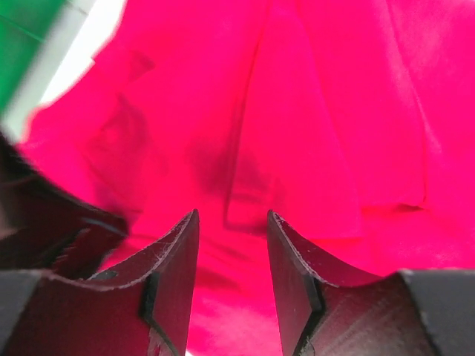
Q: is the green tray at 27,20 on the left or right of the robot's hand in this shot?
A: Left.
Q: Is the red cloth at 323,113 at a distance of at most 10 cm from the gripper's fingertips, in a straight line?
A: Yes.
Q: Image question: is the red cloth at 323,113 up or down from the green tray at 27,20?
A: Down.
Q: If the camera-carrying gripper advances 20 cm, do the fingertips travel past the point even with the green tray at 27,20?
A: Yes.
